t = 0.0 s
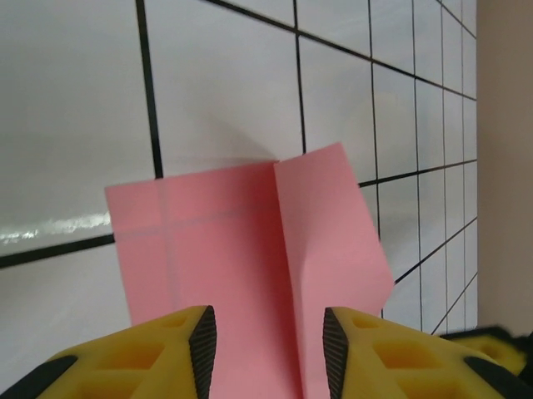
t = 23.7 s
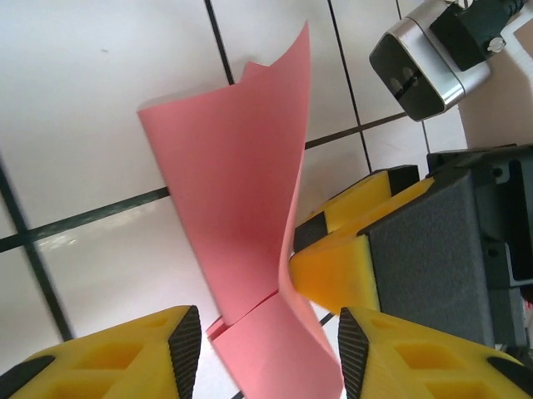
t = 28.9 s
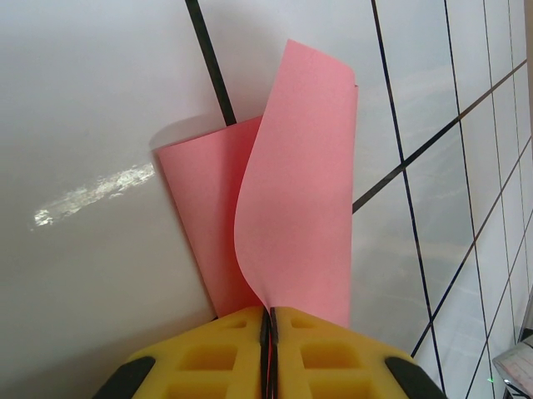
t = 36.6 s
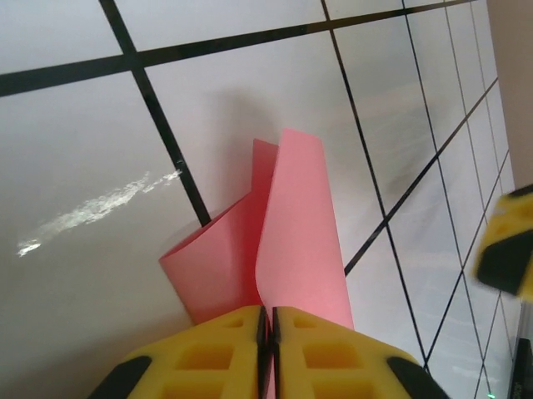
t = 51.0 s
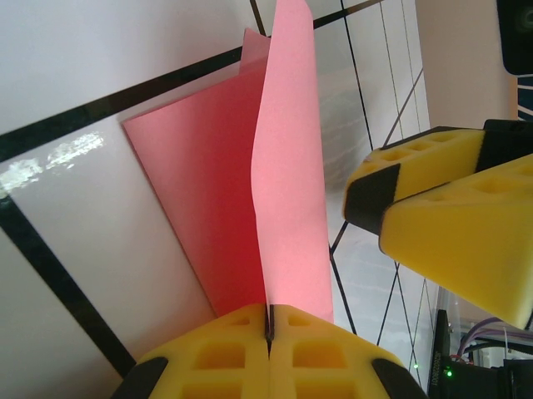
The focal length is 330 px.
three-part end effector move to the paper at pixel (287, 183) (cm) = right: 0.5, up: 3.4 and forward: 2.1
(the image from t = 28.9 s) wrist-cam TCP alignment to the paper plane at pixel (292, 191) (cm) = right: 0.7 and up: 2.9
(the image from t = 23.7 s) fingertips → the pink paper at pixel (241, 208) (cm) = 7.3
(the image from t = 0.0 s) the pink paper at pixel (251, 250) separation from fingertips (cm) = 8.1
